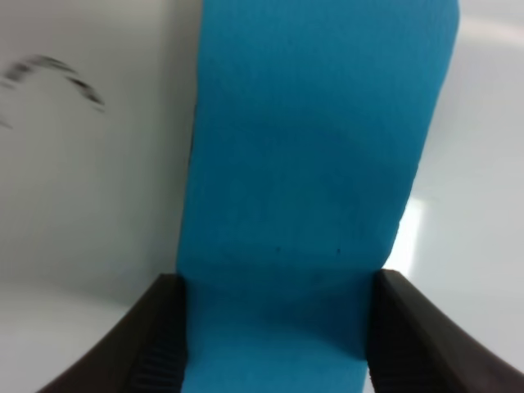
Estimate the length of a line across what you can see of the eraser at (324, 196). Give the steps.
Actual size ≈ 4.9 cm
Edges: (188, 183), (405, 205)
Size in pixels = √((405 - 188)² + (205 - 183)²) = 218 px
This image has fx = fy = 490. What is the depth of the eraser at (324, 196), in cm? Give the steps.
Depth = focal length × actual size / size in pixels = 490 × 4.9 / 218 = 11.0 cm
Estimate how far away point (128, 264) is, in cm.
12.3
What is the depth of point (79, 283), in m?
0.123
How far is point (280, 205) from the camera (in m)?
0.111
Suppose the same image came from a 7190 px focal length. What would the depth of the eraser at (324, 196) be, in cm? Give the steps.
Depth = focal length × actual size / size in pixels = 7190 × 4.9 / 218 = 161.6 cm
